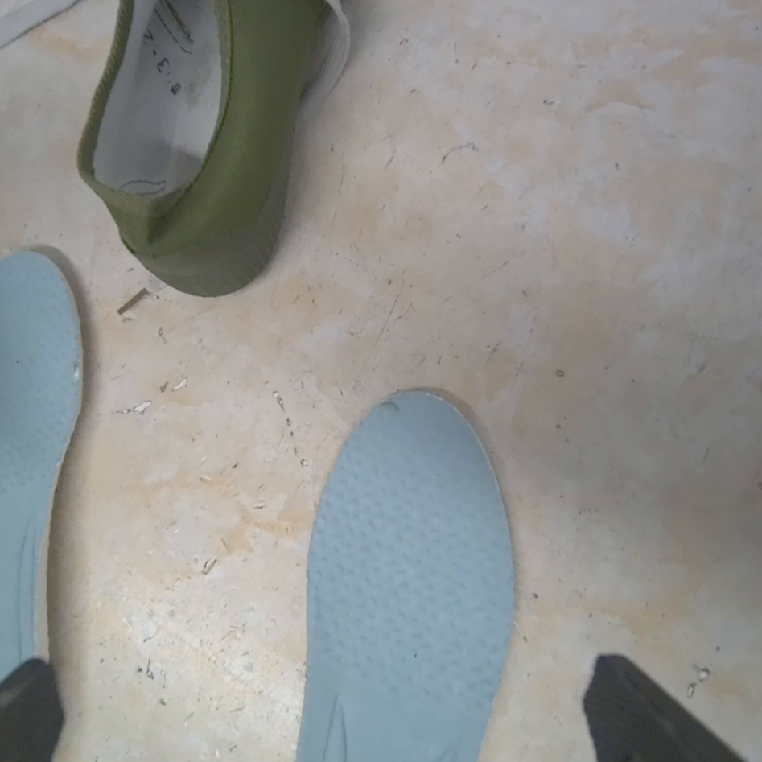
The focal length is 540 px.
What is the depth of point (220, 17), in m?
0.204
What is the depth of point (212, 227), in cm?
20.9
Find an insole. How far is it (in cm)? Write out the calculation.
Location: (412, 542)
Edges: (307, 598), (511, 616)
Apparent size = √((511 - 307)² + (616 - 598)²) = 205 px
Actual size ≈ 8.0 cm
Depth = focal length · actual size / apparent size = 540 · 8.0 / 205 = 21.1 cm
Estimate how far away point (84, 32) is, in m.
0.299
